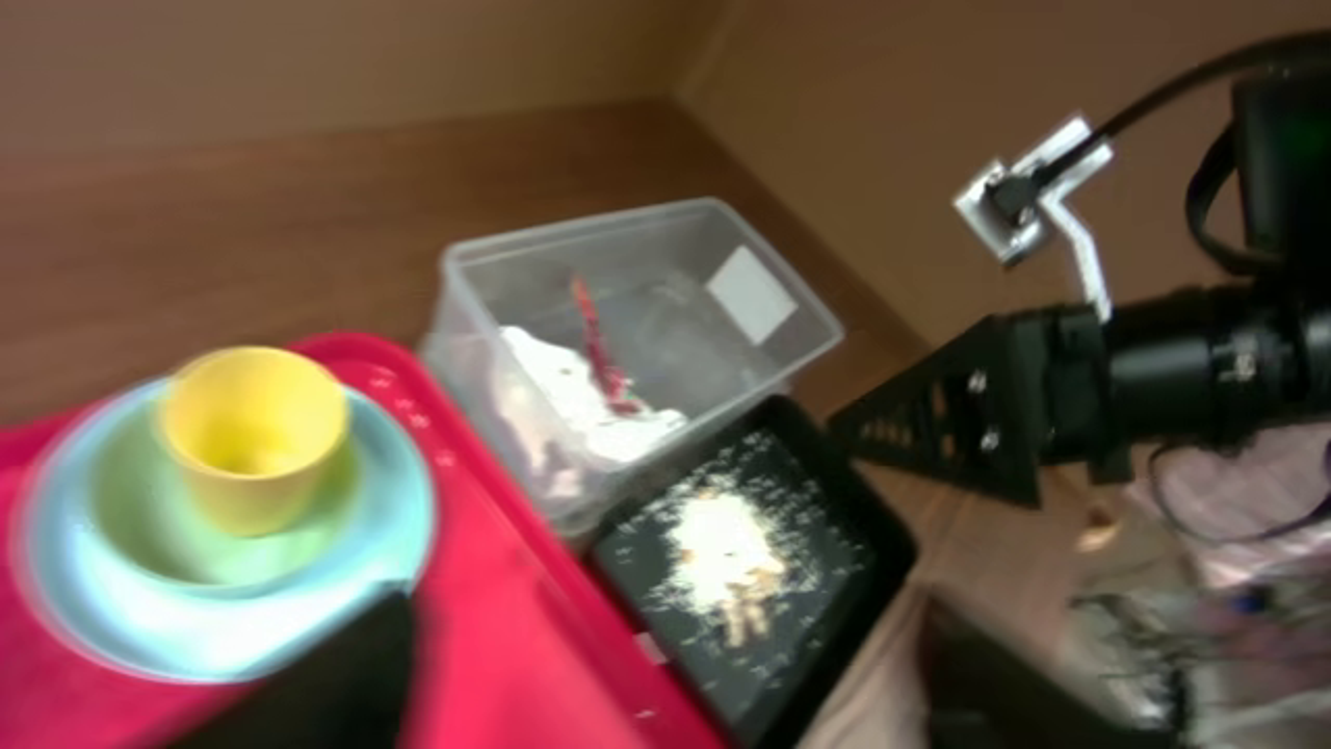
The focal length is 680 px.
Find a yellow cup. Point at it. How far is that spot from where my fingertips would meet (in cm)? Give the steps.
Where the fingertips would meet: at (659, 615), depth: about 9.5 cm
Yellow cup: at (254, 427), depth: about 34.9 cm
Forward = object depth - fingertip depth = 34.9 - 9.5 = 25.4 cm
Right of the fingertips: about -21.3 cm
Down from the fingertips: about -0.7 cm
Straight-line distance = sqrt(forward^2 + right^2 + down^2) = sqrt(25.4^2 + (-21.3)^2 + (-0.7)^2) = 33.2 cm
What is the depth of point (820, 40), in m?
0.812
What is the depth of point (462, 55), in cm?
63.5
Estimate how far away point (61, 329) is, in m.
0.389
